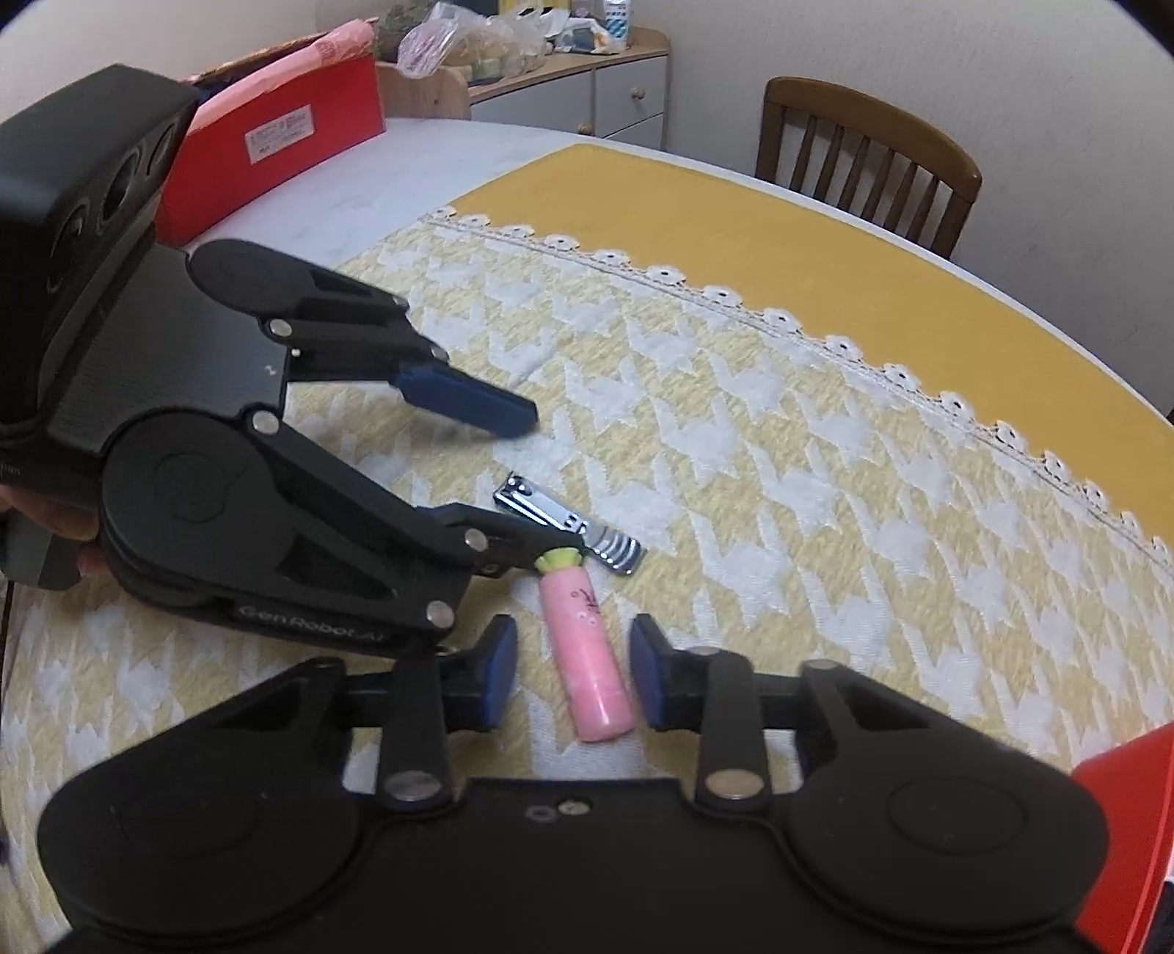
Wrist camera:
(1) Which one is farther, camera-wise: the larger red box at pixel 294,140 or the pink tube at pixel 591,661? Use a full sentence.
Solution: Of the larger red box at pixel 294,140 and the pink tube at pixel 591,661, the one farther from the camera is the larger red box.
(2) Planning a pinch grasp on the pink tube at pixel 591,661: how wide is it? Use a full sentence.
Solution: In reality, the pink tube at pixel 591,661 is 0.017 m wide.
